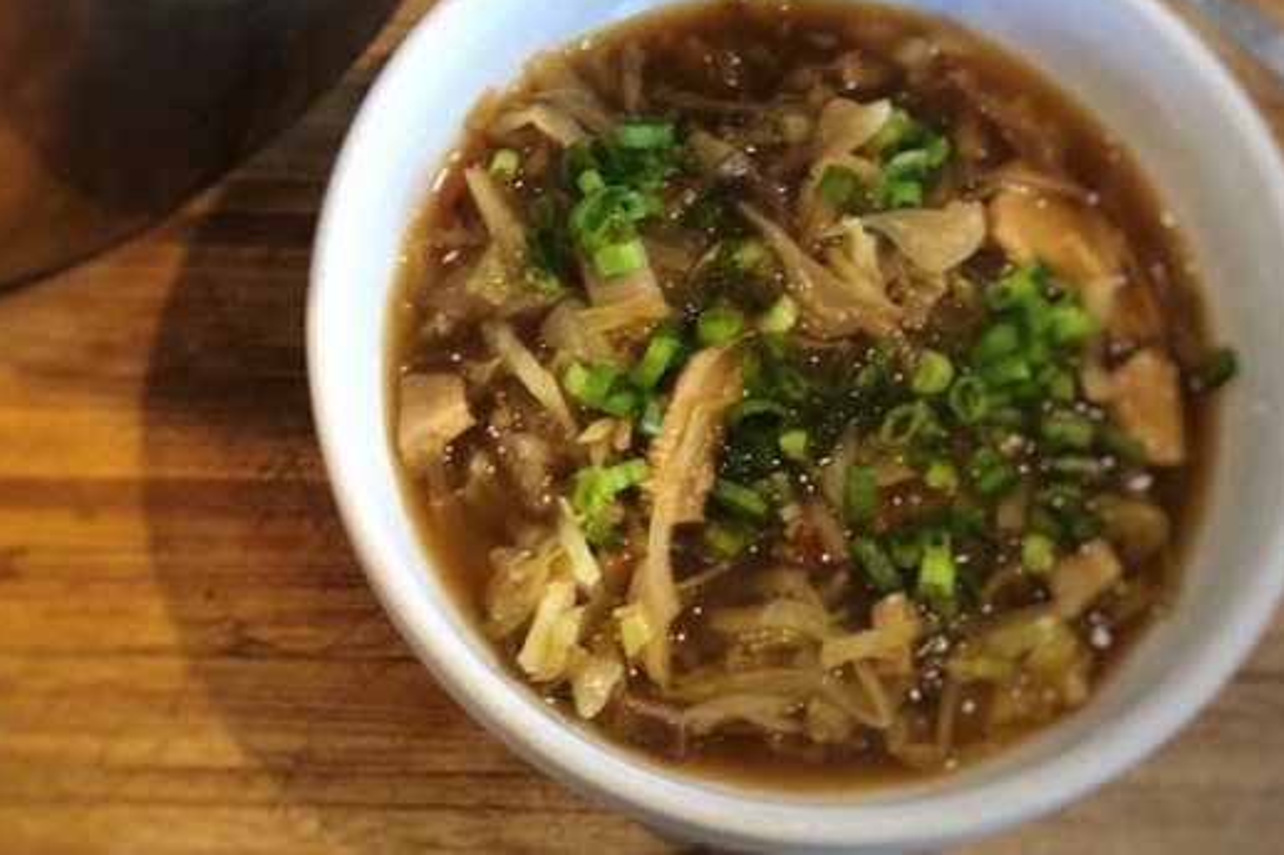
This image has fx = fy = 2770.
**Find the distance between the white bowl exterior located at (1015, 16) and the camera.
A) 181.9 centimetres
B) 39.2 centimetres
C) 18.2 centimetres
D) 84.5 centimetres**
B

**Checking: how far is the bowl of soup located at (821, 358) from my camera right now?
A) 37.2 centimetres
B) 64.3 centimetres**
A

